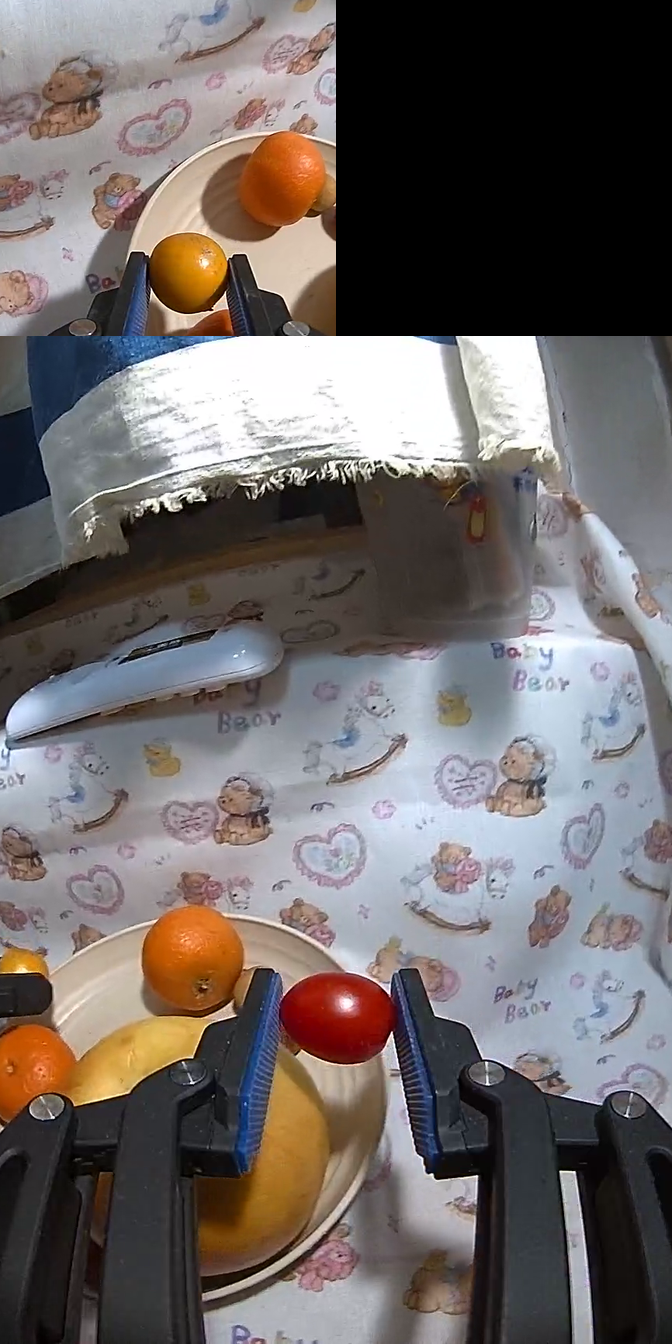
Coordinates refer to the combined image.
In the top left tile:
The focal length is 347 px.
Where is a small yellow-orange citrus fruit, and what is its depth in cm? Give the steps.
Pixel: (187, 273)
Endpoints: (149, 273), (226, 273)
Size in pixels = 226 - 149 = 77 px
Real size ≈ 2.5 cm
Distance from the camera = focal length × real size / size in pixels = 347 × 2.5 / 77 = 11.3 cm
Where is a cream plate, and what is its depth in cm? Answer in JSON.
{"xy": [181, 187], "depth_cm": 17.6}
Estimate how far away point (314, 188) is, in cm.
16.5
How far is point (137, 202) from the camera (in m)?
0.181
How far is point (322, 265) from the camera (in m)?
0.180
